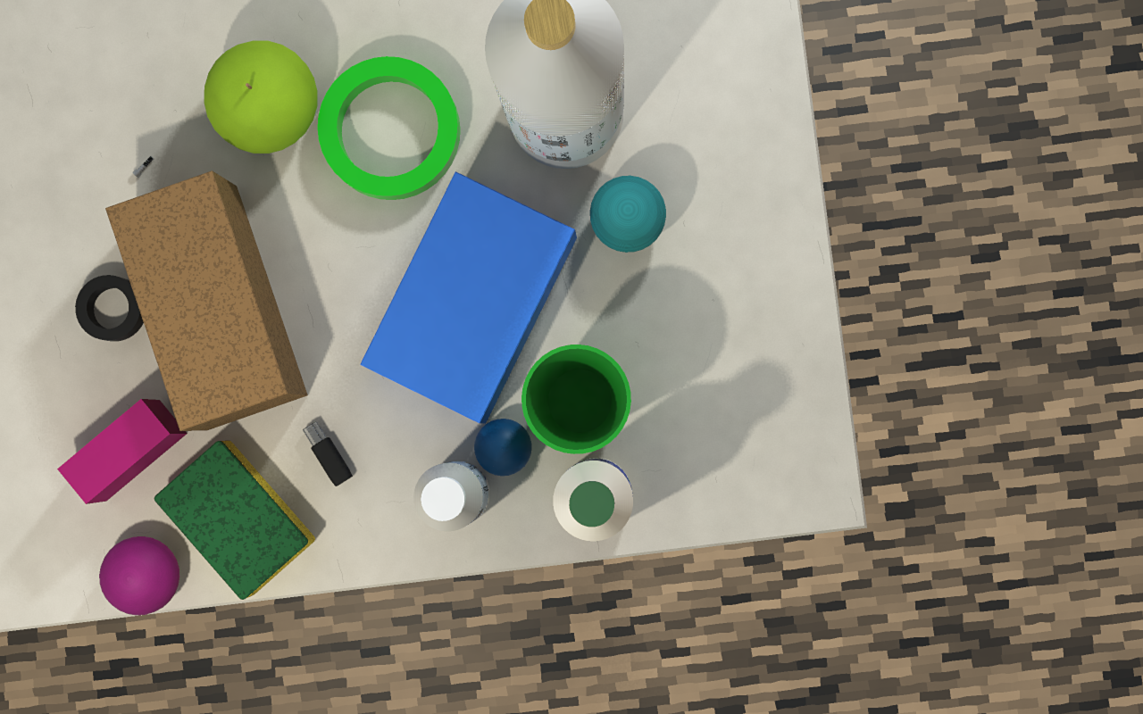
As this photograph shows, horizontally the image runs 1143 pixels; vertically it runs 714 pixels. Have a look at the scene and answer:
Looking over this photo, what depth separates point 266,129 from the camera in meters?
1.32

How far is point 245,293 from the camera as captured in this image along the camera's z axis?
129.3 centimetres

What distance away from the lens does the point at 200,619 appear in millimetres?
1975

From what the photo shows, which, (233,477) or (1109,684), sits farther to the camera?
(1109,684)

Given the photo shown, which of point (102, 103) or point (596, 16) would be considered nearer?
point (596, 16)

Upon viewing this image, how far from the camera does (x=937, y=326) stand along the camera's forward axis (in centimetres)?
196.5

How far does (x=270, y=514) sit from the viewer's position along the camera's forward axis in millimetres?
1335

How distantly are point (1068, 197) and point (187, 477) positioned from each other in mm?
1067

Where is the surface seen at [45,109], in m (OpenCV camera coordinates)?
(-0.402, -0.190, 1.388)

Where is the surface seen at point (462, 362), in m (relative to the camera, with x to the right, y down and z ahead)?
(-0.079, 0.004, 1.311)

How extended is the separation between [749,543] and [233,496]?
30.40 inches

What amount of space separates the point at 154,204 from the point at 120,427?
16.5cm

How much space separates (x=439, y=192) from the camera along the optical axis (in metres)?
1.38

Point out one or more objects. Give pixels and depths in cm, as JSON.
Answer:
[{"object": "block", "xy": [121, 451], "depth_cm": 132.3}]

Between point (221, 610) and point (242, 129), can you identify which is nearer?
point (242, 129)

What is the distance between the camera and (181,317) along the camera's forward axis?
1294 mm

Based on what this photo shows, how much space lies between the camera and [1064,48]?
77.66 inches

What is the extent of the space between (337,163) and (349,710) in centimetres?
81.0
